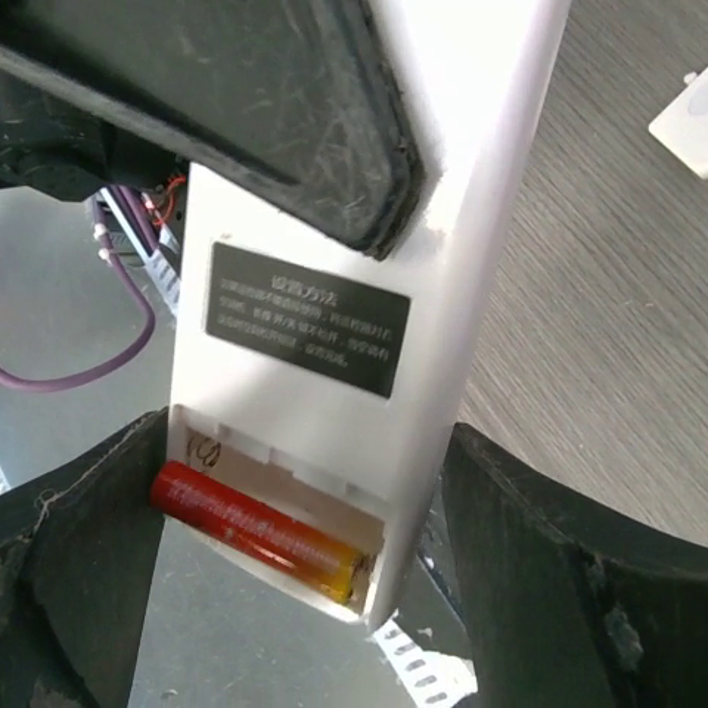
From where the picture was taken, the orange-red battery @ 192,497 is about 0.122 meters away.
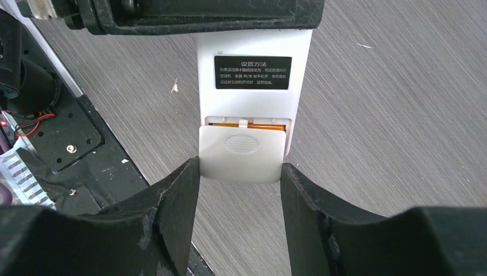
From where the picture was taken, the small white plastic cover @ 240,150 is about 0.142 meters away.
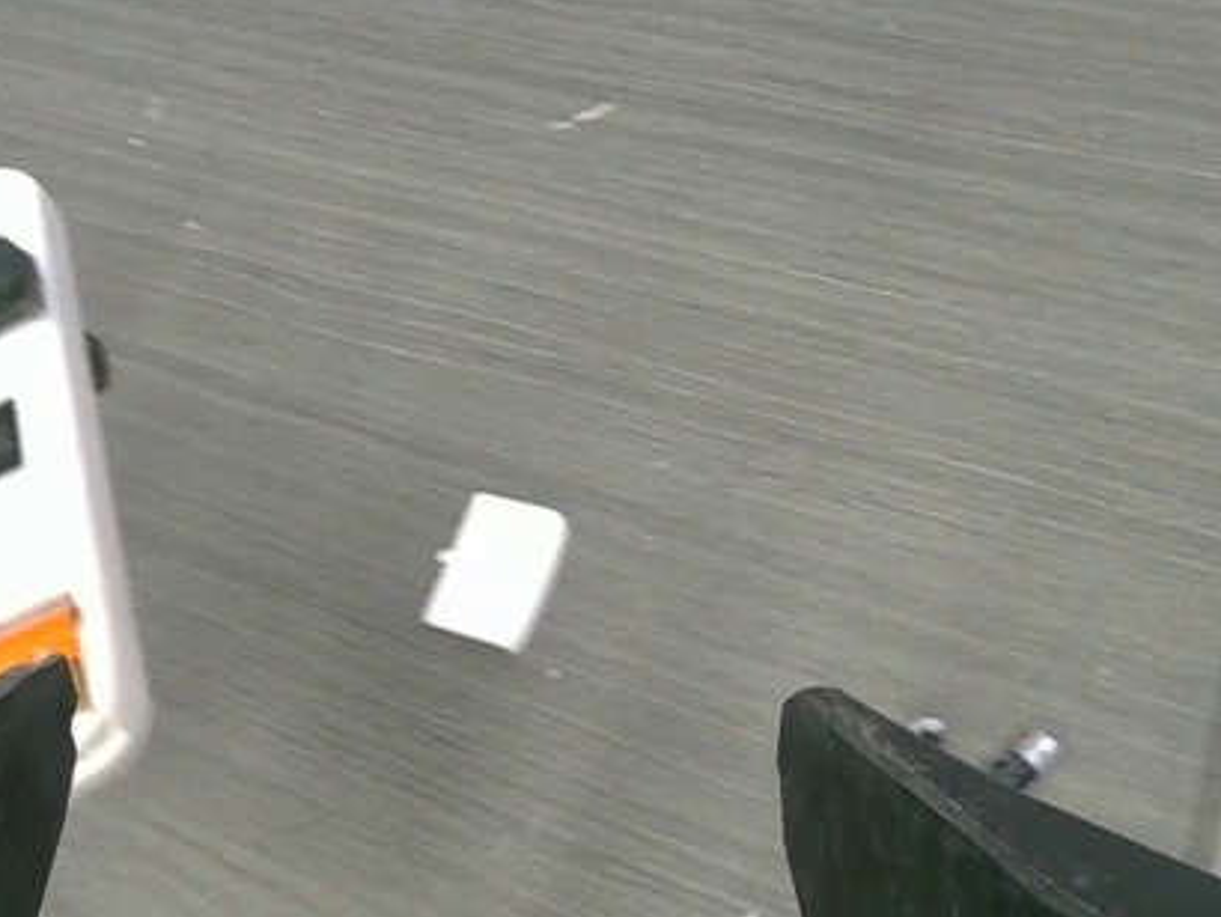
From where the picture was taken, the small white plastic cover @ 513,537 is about 0.431 meters away.
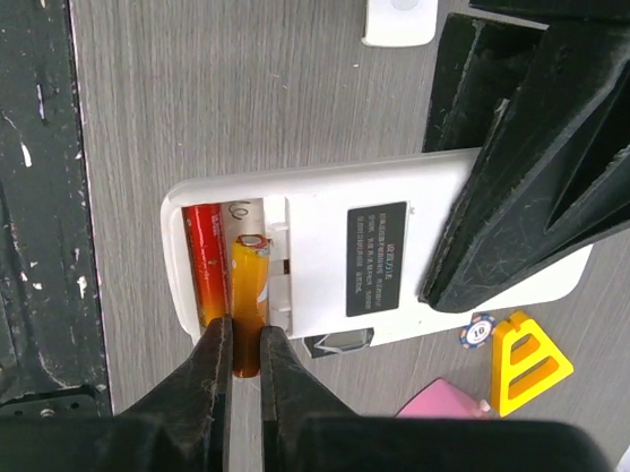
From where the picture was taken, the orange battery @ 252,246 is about 0.129 meters away.
